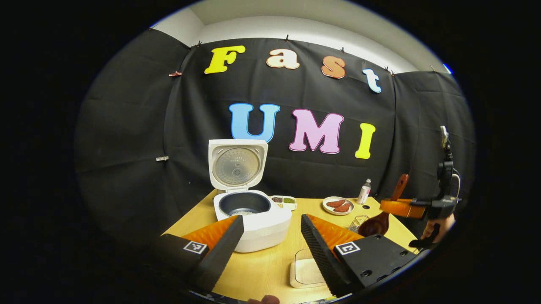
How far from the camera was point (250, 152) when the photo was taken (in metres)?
0.549

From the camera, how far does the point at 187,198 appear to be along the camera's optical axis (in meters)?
0.913

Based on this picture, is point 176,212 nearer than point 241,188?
No

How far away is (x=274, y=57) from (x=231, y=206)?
42.90 inches

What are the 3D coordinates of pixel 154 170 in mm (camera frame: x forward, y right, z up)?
(712, -848, -130)

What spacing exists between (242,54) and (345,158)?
1.139 meters

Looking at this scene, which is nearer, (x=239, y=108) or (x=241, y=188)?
(x=241, y=188)

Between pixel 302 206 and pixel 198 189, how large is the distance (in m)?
0.773

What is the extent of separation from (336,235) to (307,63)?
1056 mm

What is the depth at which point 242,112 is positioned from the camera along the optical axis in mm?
814

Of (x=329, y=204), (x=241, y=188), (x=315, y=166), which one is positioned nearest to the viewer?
(x=241, y=188)

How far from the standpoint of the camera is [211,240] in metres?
0.082

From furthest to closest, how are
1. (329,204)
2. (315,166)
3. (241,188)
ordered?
(315,166) > (329,204) > (241,188)

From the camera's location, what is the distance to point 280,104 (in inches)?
31.69

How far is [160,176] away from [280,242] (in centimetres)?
96.8

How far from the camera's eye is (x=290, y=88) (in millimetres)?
780

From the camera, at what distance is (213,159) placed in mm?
492

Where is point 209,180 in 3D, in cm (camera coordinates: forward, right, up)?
(90.6, -45.2, -21.5)

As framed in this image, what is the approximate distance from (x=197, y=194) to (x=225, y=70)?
107.7 centimetres

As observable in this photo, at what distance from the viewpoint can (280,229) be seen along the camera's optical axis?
0.363m

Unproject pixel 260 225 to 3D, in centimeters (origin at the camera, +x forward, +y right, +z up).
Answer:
(33.2, -2.9, -22.3)

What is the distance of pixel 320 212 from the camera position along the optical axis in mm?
657
